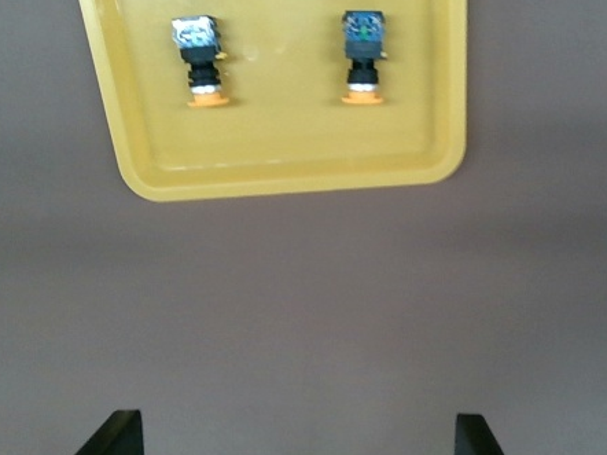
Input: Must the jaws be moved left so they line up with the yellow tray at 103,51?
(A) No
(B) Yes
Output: (B)
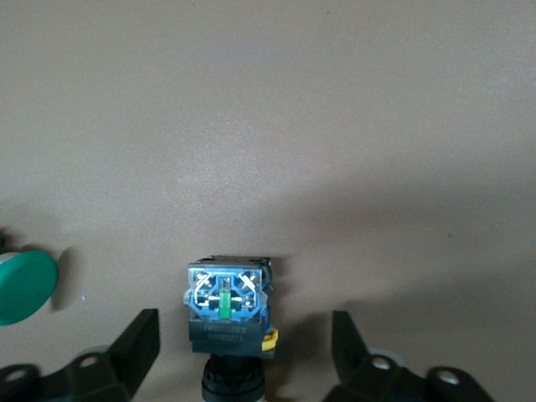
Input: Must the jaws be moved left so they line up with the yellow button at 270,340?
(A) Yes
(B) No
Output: (B)
